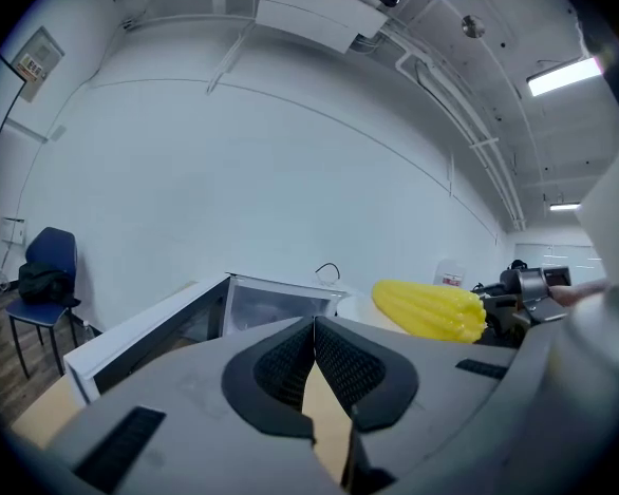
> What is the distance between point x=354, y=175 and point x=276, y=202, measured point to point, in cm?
58.7 cm
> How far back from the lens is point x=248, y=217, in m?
0.851 m
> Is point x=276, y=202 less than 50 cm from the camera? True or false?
False
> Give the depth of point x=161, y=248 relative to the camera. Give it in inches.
27.4 in
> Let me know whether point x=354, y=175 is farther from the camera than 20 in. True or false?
True
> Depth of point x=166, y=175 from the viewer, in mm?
675 mm
